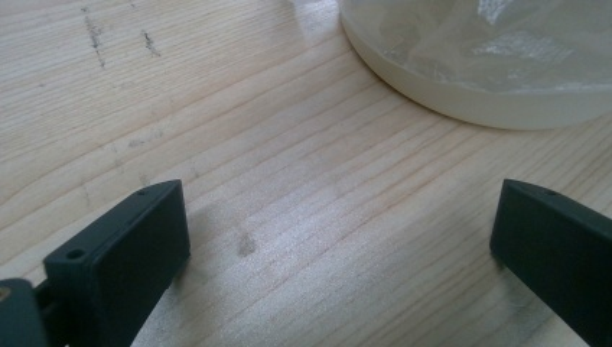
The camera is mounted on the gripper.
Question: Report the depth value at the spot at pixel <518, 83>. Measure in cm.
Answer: ~9.0cm

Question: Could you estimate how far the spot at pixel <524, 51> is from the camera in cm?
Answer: ~8.1cm

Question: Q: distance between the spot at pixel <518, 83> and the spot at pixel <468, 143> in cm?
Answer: ~3.8cm

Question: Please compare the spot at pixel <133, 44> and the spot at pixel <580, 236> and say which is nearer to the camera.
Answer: The spot at pixel <580, 236>

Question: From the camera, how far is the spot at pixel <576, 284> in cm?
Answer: ~6.3cm

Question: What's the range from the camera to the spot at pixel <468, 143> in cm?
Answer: ~12.5cm

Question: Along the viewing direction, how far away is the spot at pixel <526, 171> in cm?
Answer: ~12.0cm

